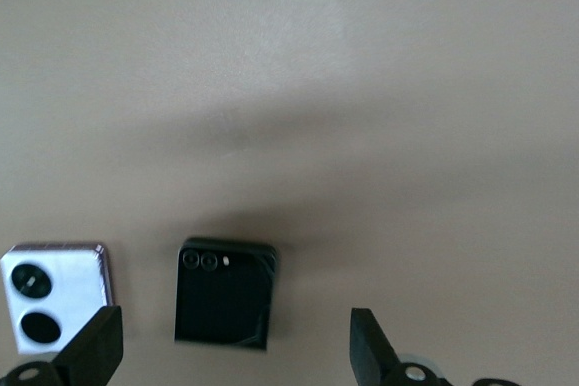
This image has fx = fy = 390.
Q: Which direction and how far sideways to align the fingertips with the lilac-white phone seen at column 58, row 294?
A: Left 143 millimeters
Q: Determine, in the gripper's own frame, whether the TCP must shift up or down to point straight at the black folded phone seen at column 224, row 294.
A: Down
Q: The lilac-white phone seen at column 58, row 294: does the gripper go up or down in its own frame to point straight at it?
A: Down
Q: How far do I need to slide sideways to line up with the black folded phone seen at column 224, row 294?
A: Left 18 millimeters
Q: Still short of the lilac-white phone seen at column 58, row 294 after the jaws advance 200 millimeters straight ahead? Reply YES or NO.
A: NO
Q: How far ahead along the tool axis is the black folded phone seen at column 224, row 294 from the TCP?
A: 117 millimeters
